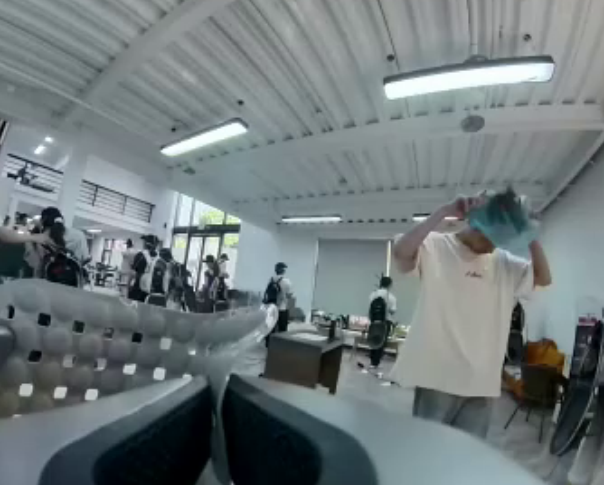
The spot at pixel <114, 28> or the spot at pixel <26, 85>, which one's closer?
spot at pixel <114, 28>
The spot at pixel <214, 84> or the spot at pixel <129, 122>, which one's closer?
spot at pixel <214, 84>
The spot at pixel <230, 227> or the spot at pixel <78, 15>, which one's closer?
spot at pixel <78, 15>
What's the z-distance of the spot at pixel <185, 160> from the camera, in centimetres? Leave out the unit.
345
